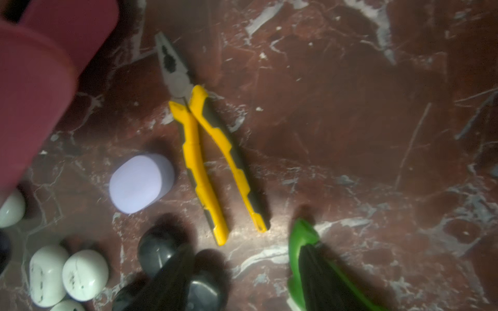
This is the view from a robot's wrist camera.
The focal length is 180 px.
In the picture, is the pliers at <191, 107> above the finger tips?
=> Yes.
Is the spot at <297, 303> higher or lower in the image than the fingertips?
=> In the image, the spot at <297, 303> appears lower than the fingertips.
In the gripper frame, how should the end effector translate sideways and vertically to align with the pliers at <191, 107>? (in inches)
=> You'd move 1.8 in left and 2.2 in up.
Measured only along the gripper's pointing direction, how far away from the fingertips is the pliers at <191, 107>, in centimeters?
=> 8.2 cm more.
